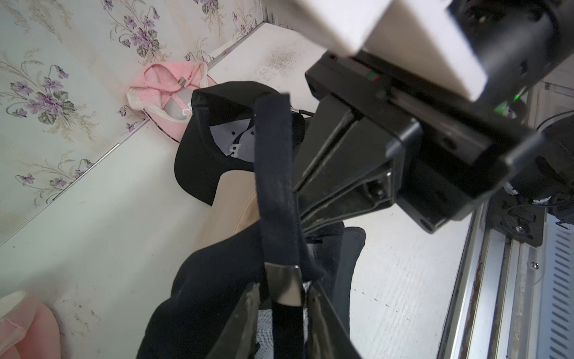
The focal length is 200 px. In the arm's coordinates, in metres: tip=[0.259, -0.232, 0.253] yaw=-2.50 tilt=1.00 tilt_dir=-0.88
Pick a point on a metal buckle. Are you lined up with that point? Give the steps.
Metal buckle: pixel (283, 284)
Where the gripper would land if lowered straight down: (283, 291)
Offset right in the image ≈ 0.000 m
Offset up in the image ≈ 0.001 m
Image right, in the arm's axes = (cos(yaw), sin(yaw)) = (cos(-2.50), sin(-2.50)) = (-0.801, -0.598)
Image up, in the arm's axes = (-sin(yaw), cos(yaw)) = (0.598, -0.801)
Move = offset right × image right + offset up × image up = 0.000 × (-0.801, -0.598) + 0.001 × (0.598, -0.801) = (0.001, -0.001) m
Goal = tip + move = (0.259, -0.232) + (0.001, -0.001) = (0.260, -0.233) m
Distance to move = √(0.001² + (-0.001)²) = 0.001 m
Lined up (within 0.02 m)? 0.001 < 0.02, so yes
